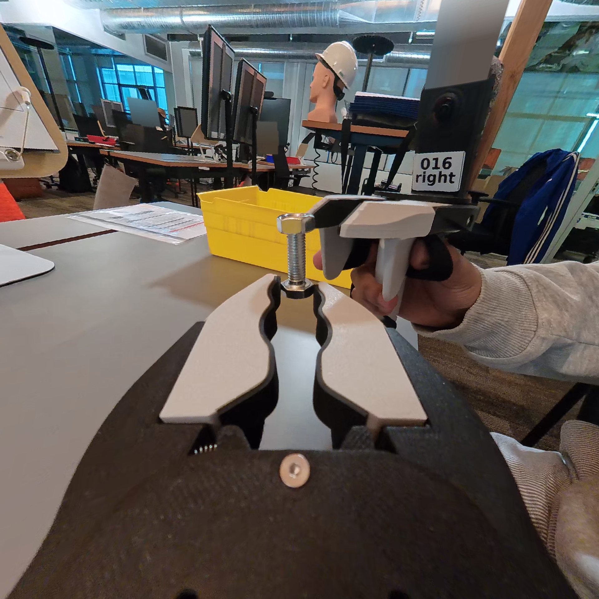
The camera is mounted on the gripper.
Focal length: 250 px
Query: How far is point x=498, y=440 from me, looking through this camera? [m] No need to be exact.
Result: 0.30m
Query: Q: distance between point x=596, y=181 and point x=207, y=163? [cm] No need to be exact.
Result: 417cm
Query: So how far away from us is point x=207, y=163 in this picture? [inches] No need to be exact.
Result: 89in
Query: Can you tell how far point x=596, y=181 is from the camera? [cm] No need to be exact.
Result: 281cm
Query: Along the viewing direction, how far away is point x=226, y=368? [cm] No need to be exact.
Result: 8cm
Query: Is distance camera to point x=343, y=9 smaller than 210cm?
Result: no
